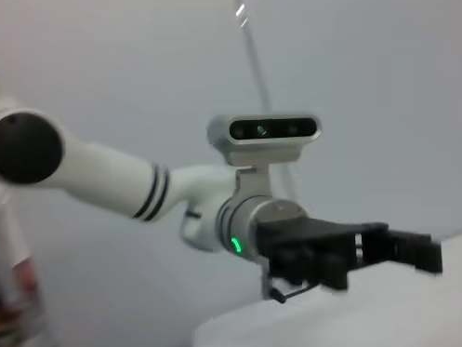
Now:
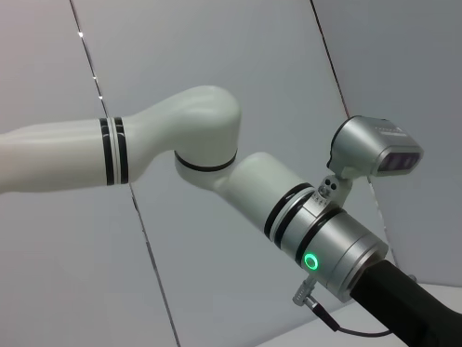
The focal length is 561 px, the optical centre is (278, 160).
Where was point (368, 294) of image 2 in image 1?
moved
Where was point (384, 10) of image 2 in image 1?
out of view
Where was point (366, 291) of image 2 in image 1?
moved
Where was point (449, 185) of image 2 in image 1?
out of view
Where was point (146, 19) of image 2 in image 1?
out of view
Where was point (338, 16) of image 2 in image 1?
out of view
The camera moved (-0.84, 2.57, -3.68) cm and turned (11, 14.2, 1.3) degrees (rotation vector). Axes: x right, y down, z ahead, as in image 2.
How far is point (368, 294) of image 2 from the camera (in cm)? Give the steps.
Same point in image 1: it moved, so can't triangulate
Depth ≈ 45.9 cm
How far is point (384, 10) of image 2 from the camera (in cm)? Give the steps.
Same point in image 1: out of view, so can't triangulate
Depth ≈ 84.6 cm
